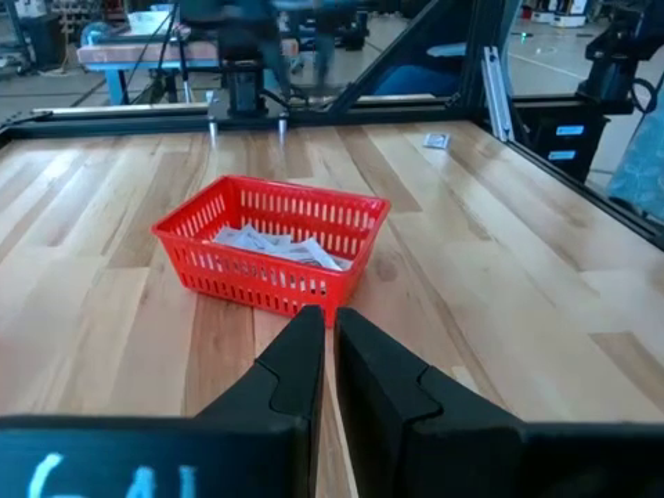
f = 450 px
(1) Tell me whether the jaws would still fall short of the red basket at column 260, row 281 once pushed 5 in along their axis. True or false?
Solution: true
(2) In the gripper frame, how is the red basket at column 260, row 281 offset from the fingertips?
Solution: left by 0.034 m, down by 0.067 m and forward by 0.184 m
